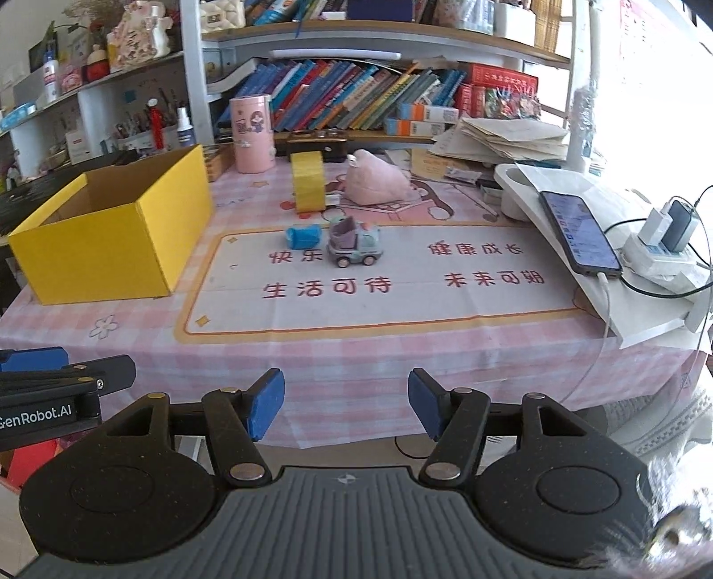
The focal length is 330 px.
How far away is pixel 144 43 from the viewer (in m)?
0.486

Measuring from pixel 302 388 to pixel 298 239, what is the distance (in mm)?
177

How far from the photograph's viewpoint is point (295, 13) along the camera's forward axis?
0.573m

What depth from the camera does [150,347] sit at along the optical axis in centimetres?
27.8

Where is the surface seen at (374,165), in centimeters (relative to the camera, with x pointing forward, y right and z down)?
(44.6, 4.4, -18.6)

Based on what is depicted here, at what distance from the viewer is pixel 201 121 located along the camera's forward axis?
2.123ft

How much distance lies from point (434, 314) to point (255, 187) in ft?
1.349

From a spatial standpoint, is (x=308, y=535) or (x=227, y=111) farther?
(x=227, y=111)

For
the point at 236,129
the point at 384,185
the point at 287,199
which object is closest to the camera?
the point at 384,185

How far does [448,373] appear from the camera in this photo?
0.949 ft

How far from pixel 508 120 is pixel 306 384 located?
2.425 ft

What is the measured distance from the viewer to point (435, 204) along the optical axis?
1.633 ft

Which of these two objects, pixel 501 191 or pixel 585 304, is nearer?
pixel 585 304

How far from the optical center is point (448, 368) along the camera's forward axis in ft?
0.936

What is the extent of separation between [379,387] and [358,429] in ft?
0.267

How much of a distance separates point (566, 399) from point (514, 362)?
13.8cm

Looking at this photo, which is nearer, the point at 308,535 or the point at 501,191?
the point at 308,535

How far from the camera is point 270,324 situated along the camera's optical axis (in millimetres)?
303

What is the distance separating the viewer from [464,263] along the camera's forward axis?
37.6cm

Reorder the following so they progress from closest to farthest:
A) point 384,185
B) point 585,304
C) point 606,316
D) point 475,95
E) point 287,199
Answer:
1. point 606,316
2. point 585,304
3. point 384,185
4. point 287,199
5. point 475,95

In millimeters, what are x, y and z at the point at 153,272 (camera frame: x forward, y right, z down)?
(311, -201, -25)

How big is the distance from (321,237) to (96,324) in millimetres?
298

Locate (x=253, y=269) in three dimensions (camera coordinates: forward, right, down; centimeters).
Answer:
(36.9, -10.2, -3.0)
